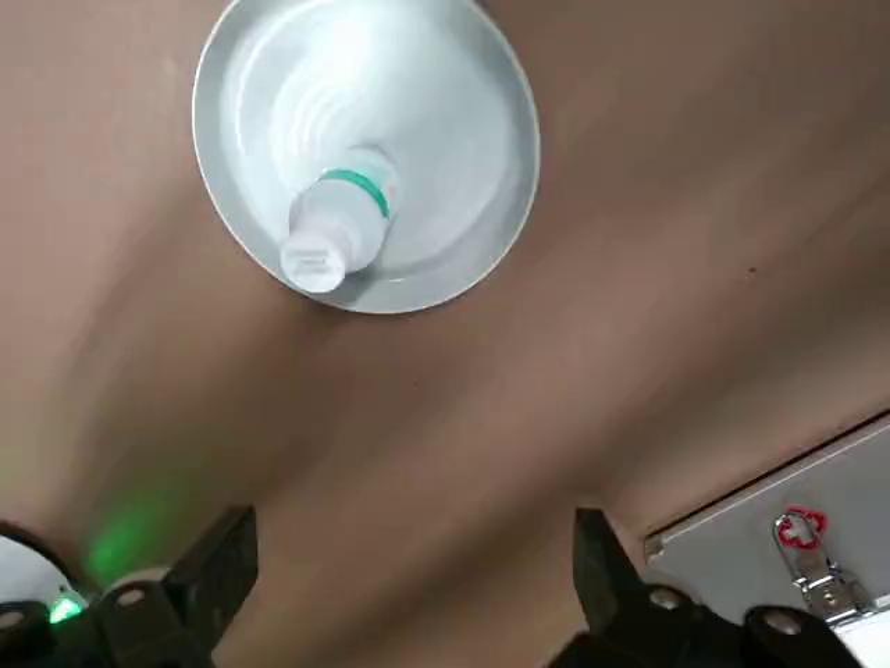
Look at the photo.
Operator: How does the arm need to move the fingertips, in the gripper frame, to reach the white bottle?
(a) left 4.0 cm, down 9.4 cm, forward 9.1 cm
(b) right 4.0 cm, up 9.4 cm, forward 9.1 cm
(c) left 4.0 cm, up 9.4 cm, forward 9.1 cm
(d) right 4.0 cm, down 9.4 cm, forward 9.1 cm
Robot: c
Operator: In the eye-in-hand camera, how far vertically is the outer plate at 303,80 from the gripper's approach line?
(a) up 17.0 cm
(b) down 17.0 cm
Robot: a
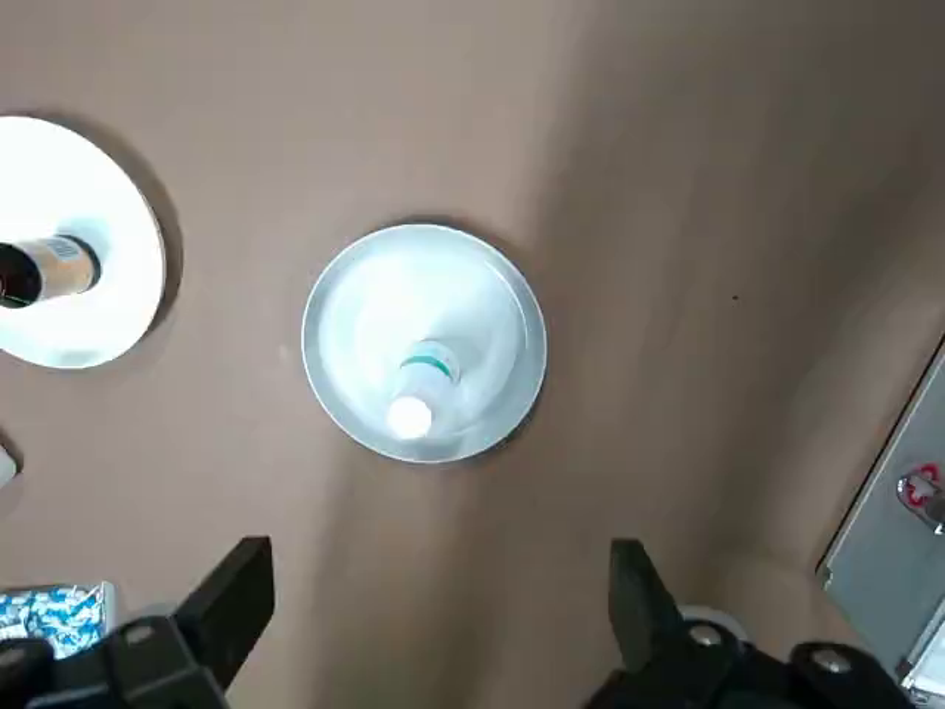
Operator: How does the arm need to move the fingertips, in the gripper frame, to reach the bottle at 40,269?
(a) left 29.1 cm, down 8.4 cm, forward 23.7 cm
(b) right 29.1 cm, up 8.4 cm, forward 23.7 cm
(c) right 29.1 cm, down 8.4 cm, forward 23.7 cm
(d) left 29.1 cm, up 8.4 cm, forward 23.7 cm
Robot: d
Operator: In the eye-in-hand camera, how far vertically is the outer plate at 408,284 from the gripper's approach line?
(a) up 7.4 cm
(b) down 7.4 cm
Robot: a
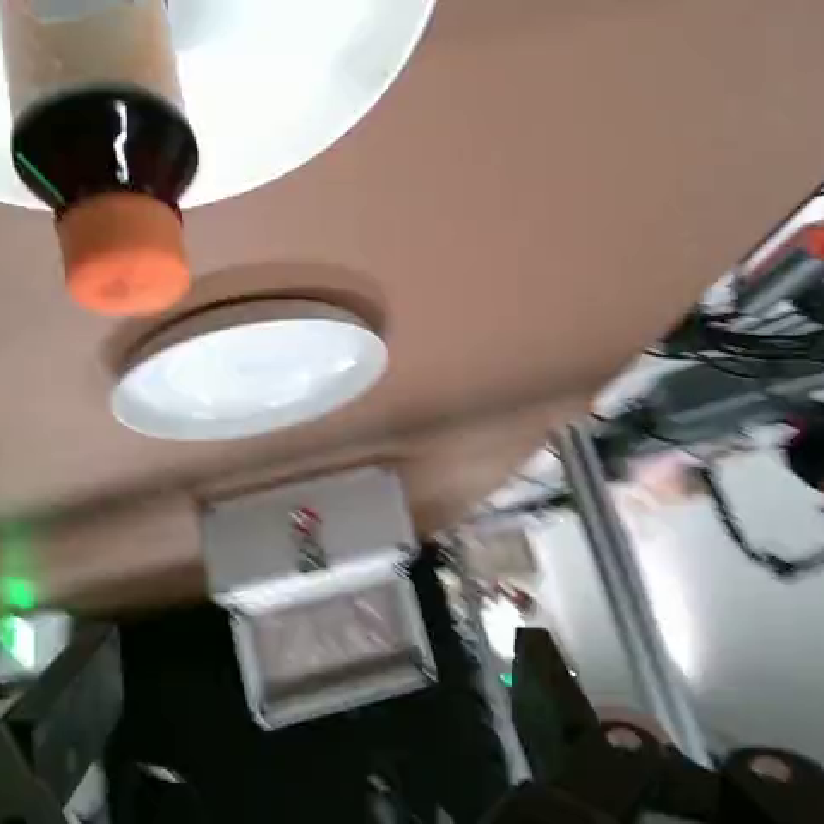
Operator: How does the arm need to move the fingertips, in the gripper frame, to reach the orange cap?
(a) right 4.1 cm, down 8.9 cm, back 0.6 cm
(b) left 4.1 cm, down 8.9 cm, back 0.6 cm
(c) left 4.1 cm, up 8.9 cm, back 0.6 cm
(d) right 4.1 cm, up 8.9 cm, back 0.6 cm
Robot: c
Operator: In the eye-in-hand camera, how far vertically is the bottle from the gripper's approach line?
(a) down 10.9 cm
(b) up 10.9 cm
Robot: b
